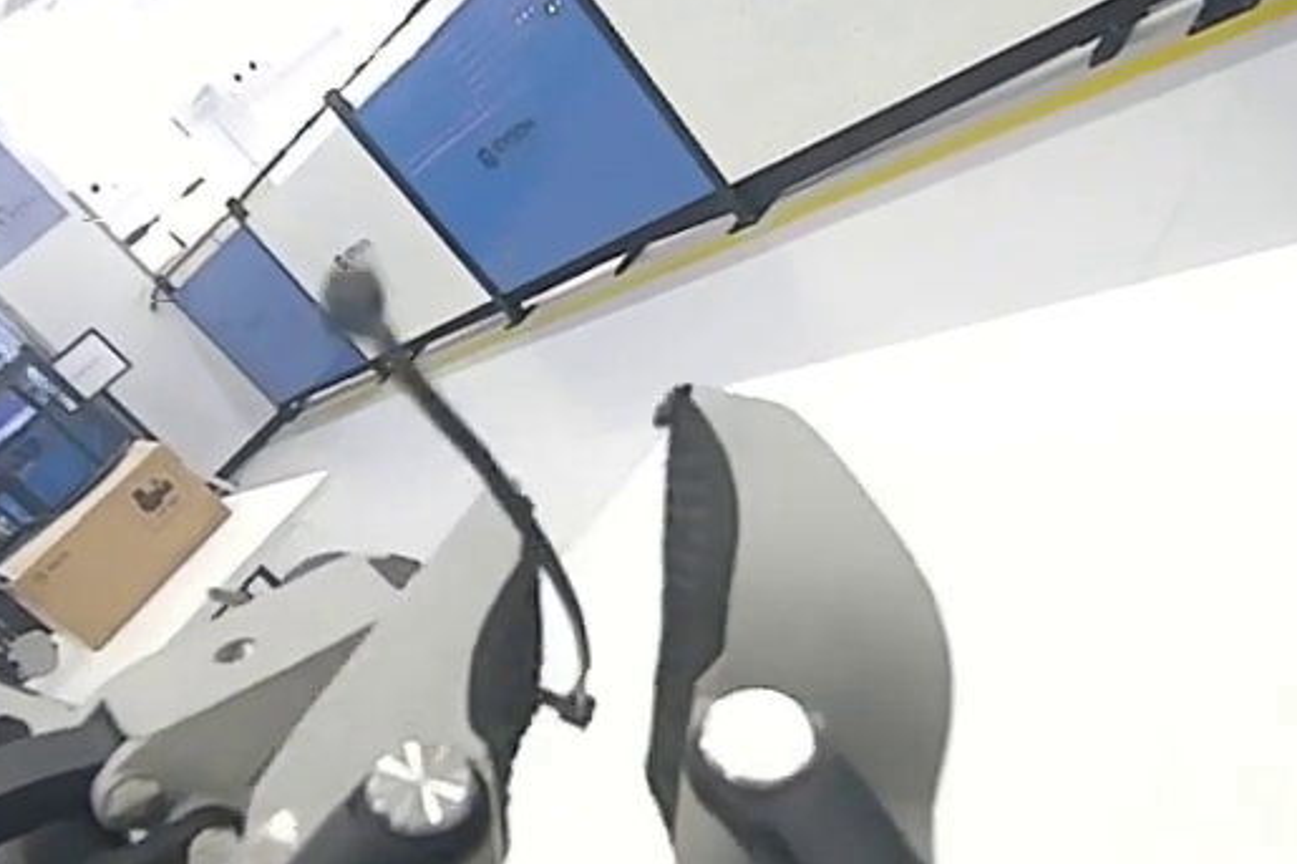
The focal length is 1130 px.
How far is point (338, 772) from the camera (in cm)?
9.2
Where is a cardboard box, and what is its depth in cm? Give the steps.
Position in the image: (104, 560)
Opposite edges: (40, 618), (189, 468)
Size in the image = √((189 - 40)² + (618 - 468)²) = 211 px
Physical size ≈ 29.6 cm
Depth = focal length · physical size / size in the image = 1130 · 29.6 / 211 = 158.5 cm
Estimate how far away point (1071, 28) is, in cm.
231.0
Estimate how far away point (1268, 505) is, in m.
0.349
